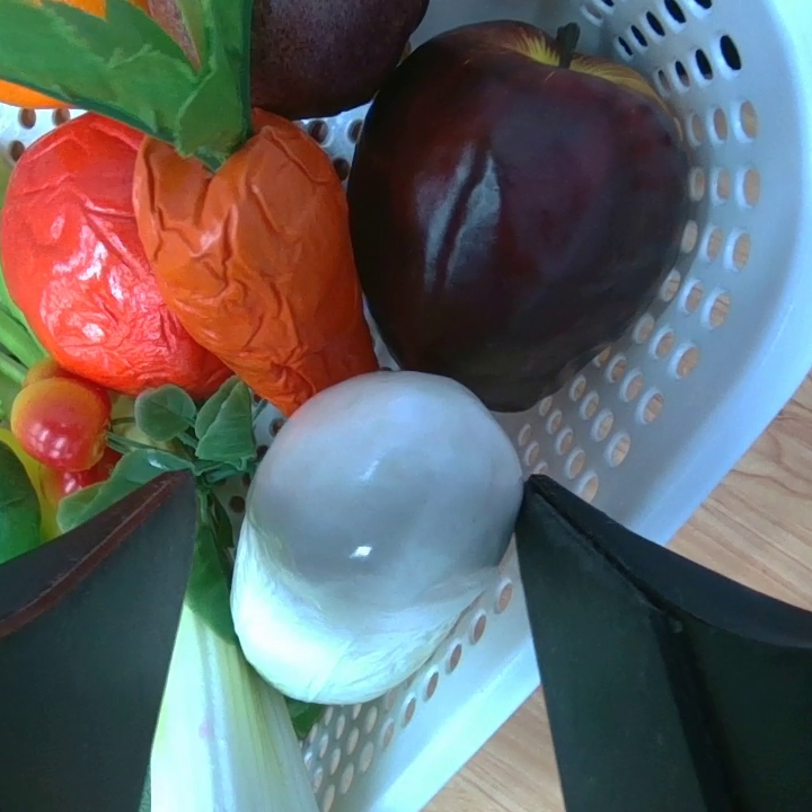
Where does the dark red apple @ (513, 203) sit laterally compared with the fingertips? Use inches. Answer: Maybe 1.2 in to the right.
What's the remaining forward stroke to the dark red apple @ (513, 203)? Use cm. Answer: About 3.3 cm along the axis.
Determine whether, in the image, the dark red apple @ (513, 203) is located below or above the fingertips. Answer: In the image, the dark red apple @ (513, 203) is above the fingertips.
